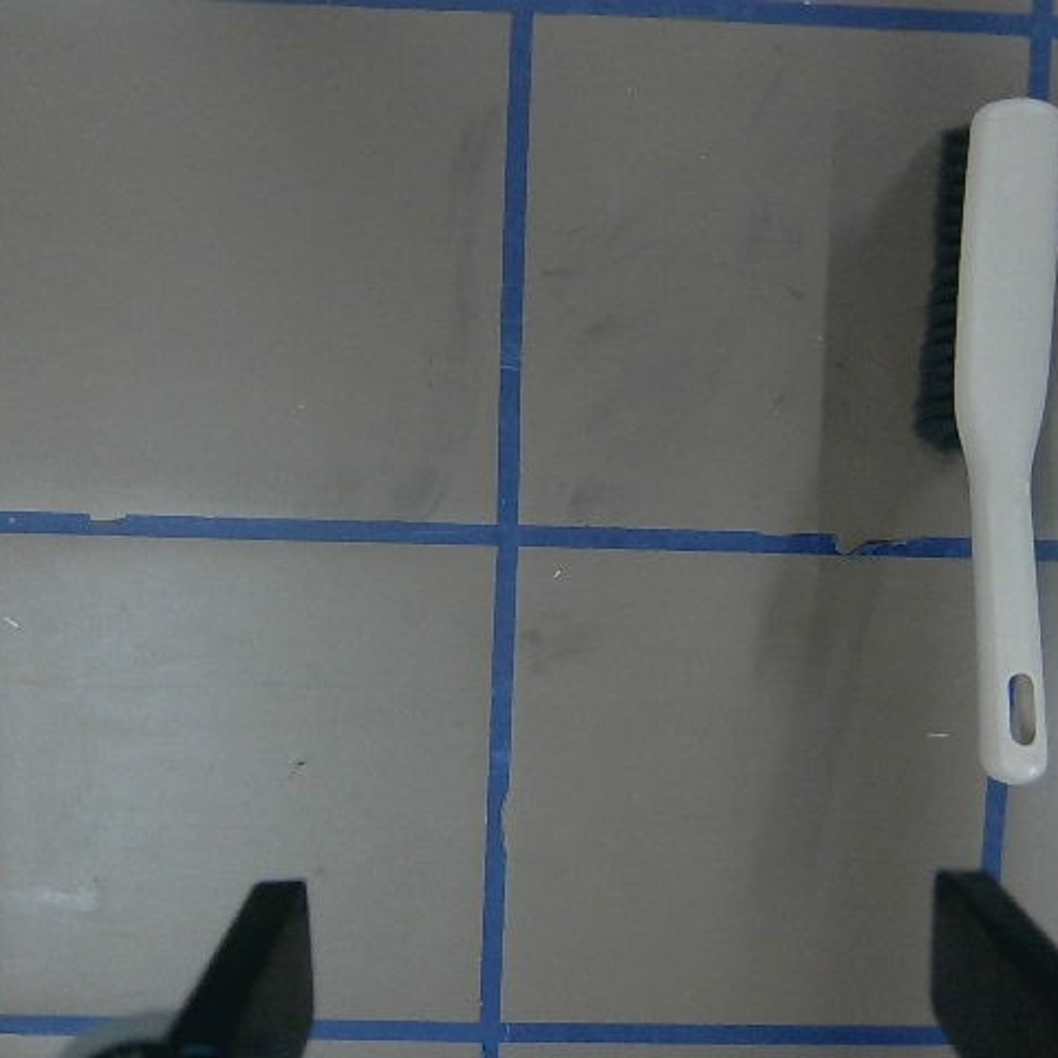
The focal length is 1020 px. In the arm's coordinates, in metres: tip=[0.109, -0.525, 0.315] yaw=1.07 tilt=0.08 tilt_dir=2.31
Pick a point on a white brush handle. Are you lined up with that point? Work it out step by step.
White brush handle: at (1017, 133)
Spot straight below the gripper: (551, 644)
Offset right in the image ≈ 0.192 m
Offset up in the image ≈ 0.213 m
Image right, in the arm's axes = (cos(yaw), sin(yaw)) = (cos(1.07), sin(1.07)) = (0.480, 0.877)
Image up, in the arm's axes = (-sin(yaw), cos(yaw)) = (-0.877, 0.480)
Move = offset right × image right + offset up × image up = 0.192 × (0.480, 0.877) + 0.213 × (-0.877, 0.480) = (-0.095, 0.271) m
Goal = tip + move = (0.109, -0.525) + (-0.095, 0.271) = (0.014, -0.254) m
Length of the move = √((-0.095)² + 0.271²) = 0.287 m
Lined up (within 0.02 m)? 0.287 ≥ 0.02, so no
